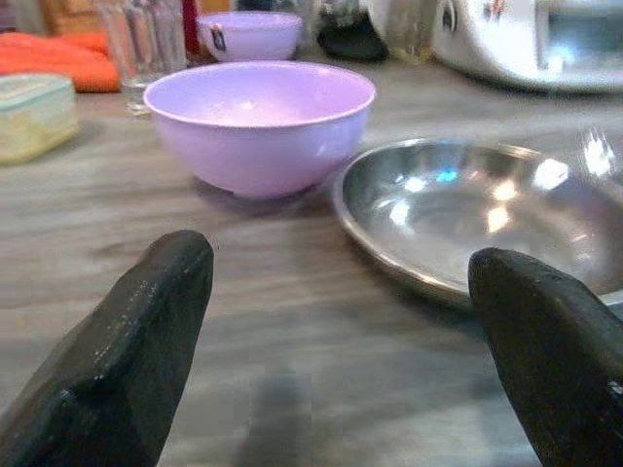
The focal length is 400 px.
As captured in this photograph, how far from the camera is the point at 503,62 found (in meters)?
0.448

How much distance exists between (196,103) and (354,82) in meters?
0.110

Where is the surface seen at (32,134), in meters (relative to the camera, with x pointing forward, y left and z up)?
(0.292, 0.209, 0.072)

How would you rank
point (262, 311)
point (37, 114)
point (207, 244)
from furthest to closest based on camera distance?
point (37, 114), point (262, 311), point (207, 244)

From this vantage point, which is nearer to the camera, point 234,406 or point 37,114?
point 234,406

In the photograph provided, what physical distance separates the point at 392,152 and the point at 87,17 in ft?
1.772

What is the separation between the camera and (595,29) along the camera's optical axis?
44.7 centimetres

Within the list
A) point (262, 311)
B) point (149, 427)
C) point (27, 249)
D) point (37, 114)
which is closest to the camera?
point (149, 427)

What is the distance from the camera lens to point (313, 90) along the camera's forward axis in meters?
0.295

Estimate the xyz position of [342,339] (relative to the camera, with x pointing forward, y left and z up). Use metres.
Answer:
(0.167, -0.012, -0.045)

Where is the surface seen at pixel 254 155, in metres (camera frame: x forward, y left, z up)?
(0.211, 0.032, 0.041)

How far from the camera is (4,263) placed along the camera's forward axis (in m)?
0.205

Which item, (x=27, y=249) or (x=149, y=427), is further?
(x=27, y=249)

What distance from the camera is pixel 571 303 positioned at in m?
0.070

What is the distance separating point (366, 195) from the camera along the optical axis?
22.7 centimetres

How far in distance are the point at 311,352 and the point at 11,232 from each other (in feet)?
0.632

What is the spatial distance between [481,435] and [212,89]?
0.266m

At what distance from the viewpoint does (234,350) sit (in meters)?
0.162

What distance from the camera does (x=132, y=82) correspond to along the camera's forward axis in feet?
1.235

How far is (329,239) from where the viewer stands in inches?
8.77

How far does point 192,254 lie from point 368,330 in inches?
4.12

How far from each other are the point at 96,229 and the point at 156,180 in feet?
0.204
